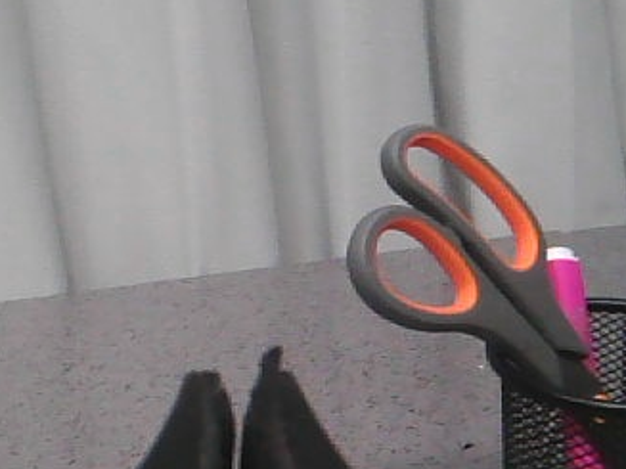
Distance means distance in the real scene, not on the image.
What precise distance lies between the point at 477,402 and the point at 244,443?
422 millimetres

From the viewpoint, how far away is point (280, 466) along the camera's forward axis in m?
0.091

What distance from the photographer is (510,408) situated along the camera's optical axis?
0.349 meters

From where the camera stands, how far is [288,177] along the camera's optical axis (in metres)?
0.713

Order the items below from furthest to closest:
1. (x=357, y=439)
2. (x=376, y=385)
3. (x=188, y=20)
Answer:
(x=188, y=20) > (x=376, y=385) > (x=357, y=439)

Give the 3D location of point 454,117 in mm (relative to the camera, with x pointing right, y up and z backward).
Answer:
(109, 91, -739)

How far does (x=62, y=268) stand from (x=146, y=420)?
0.706 ft

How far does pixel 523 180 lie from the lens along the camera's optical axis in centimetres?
74.4

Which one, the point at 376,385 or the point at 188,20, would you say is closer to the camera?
the point at 376,385

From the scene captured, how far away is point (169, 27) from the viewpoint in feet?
2.066

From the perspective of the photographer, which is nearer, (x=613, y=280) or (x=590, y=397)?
(x=590, y=397)

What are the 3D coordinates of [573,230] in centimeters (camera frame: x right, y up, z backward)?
(20.3, 0.4, -76.2)

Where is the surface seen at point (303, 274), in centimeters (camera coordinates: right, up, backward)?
(-0.7, -2.9, -68.6)

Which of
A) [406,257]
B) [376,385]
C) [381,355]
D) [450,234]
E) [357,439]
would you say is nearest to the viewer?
[450,234]

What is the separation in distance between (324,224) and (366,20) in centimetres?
15.9

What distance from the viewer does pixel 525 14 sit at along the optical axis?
2.297 ft

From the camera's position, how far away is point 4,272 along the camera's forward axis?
0.652 meters

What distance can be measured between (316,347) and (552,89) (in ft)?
0.951

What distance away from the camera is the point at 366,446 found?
1.532 ft

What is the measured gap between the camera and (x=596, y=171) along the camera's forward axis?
2.485 feet

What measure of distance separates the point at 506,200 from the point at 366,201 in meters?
0.360

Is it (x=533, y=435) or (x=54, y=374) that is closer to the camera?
(x=533, y=435)

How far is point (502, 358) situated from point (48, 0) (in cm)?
44.3
